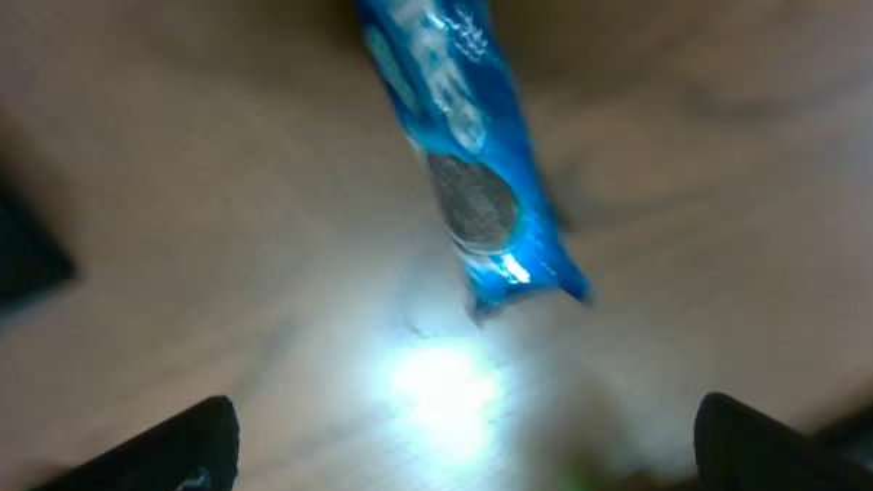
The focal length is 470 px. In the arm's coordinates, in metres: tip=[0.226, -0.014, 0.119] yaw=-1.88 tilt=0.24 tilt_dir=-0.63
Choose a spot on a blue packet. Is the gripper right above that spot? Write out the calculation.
Blue packet: pixel (440, 64)
Spot straight below the gripper: (440, 277)
Gap right in the picture ~ -0.001 m
Gap up in the picture ~ 0.087 m
Picture right, in the arm's axes = (cos(yaw), sin(yaw)) = (cos(-1.88), sin(-1.88)) = (-0.304, -0.953)
Picture up, in the arm's axes = (-sin(yaw), cos(yaw)) = (0.953, -0.304)
Move = gap right * picture right + gap up * picture up = -0.001 * (-0.304, -0.953) + 0.087 * (0.953, -0.304) = (0.083, -0.025) m
Goal = tip + move = (0.226, -0.014) + (0.083, -0.025) = (0.309, -0.039) m
Length of the move = sqrt(0.083**2 + (-0.025)**2) = 0.087 m
Lined up (within 0.02 m)? 0.087 >= 0.02, so no
